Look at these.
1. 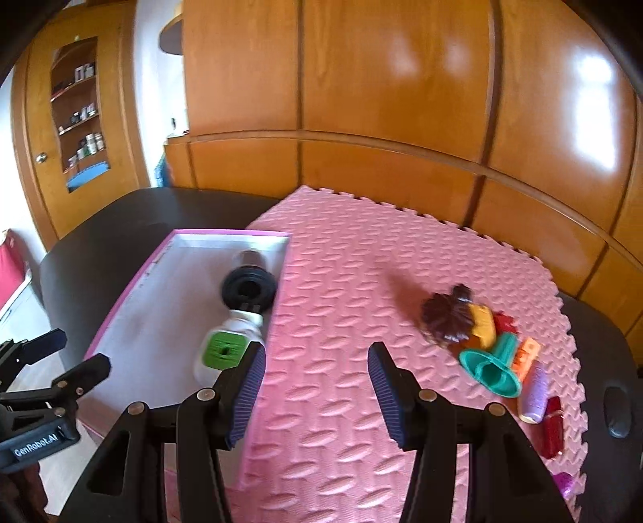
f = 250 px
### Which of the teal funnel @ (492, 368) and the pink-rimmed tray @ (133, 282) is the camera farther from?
The pink-rimmed tray.

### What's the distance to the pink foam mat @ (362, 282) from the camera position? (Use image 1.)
30 centimeters.

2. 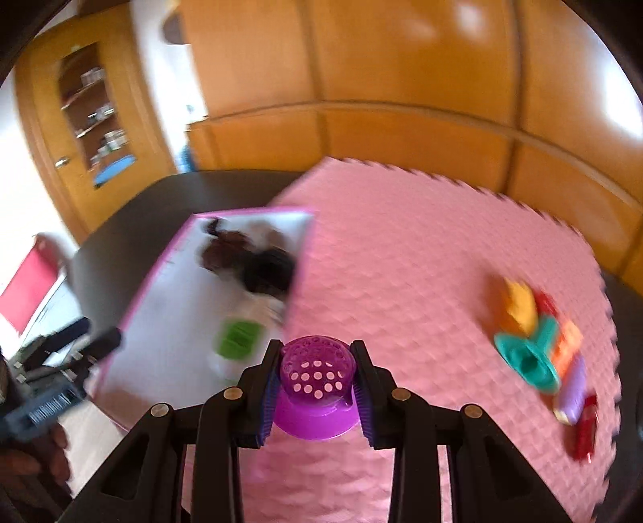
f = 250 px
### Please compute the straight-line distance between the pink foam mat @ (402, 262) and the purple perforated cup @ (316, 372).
20 centimeters.

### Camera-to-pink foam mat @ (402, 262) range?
27 centimeters.

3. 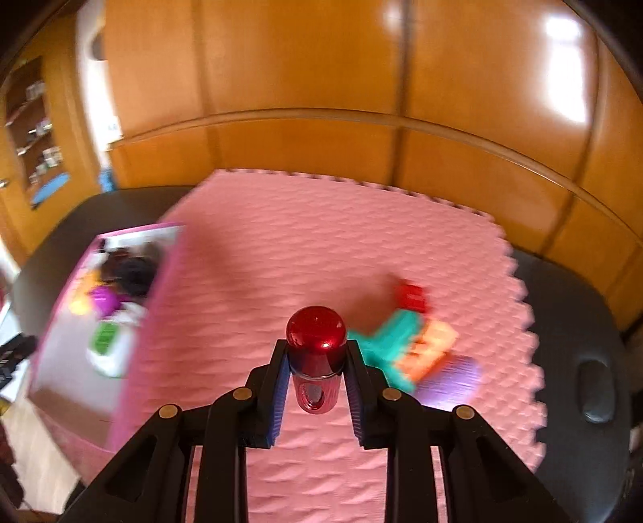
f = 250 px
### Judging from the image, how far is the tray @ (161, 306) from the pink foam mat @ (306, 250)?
18 centimeters.

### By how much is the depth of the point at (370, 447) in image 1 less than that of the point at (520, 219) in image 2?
13 centimeters.

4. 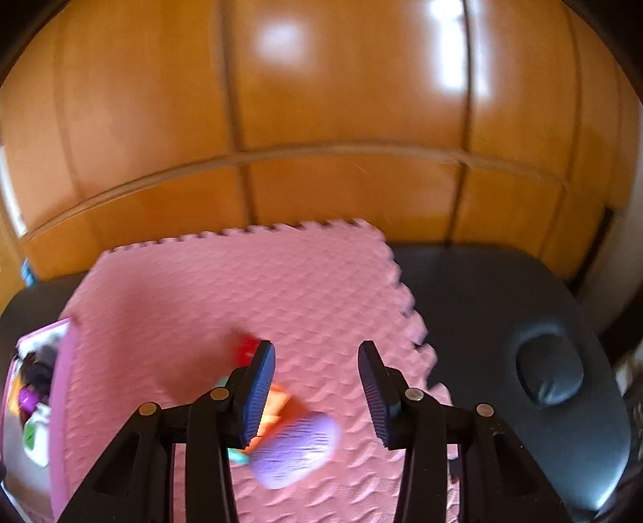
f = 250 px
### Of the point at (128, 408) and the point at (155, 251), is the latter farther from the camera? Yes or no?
Yes.

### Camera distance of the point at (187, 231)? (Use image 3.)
33 centimeters.

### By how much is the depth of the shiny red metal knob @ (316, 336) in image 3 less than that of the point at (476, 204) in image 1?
29 centimeters.

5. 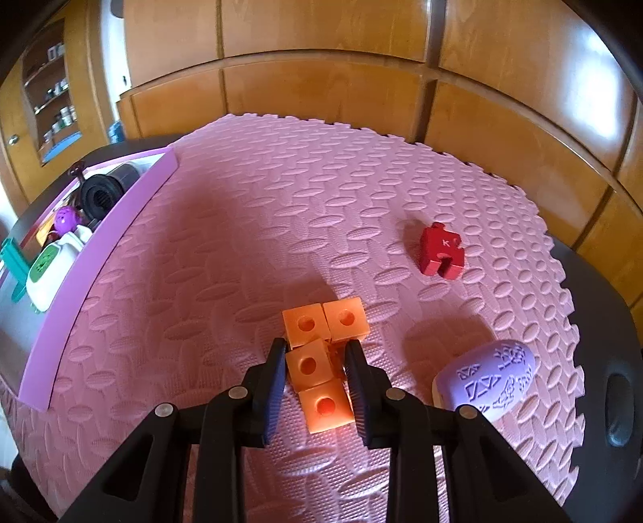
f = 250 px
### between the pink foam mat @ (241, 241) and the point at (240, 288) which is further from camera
The pink foam mat @ (241, 241).

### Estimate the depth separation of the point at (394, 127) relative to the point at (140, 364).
21 centimeters.

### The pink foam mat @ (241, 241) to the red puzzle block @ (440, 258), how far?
14 centimeters.

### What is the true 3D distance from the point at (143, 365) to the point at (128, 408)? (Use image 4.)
6 centimeters.

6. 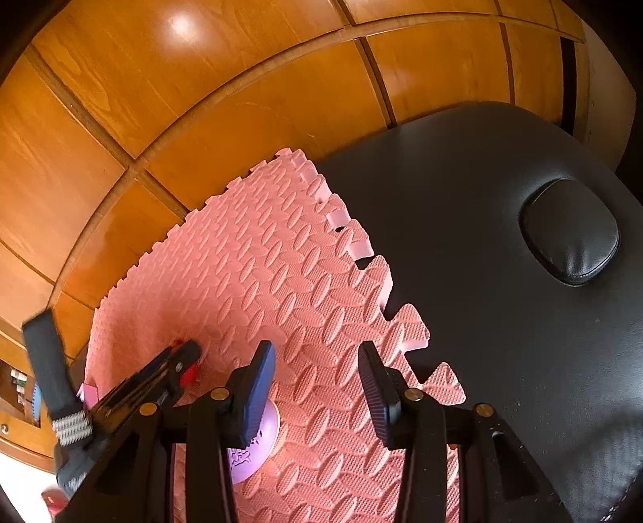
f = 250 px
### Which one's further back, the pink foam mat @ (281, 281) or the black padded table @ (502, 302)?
The pink foam mat.

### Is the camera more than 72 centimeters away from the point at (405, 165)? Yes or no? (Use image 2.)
No.

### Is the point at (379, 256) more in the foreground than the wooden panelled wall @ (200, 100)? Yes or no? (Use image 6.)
Yes.

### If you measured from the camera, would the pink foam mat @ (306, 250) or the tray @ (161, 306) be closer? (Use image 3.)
The tray.

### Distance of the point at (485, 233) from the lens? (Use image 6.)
16 centimeters.

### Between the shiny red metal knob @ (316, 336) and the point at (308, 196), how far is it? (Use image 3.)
33 centimeters.

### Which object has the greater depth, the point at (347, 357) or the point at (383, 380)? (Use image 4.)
The point at (347, 357).

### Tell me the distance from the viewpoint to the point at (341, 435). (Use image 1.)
17 centimeters.

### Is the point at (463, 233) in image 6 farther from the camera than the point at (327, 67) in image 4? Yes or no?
No.

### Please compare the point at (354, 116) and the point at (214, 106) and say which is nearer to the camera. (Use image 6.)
The point at (214, 106).

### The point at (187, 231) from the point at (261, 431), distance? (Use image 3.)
35 centimeters.

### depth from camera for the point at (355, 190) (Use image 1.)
50 centimeters.

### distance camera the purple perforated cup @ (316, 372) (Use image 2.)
10 centimeters.

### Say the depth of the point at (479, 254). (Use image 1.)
36 centimeters.

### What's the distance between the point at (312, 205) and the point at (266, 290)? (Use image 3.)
18 centimeters.

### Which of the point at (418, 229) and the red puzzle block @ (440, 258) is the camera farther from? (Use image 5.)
The point at (418, 229).

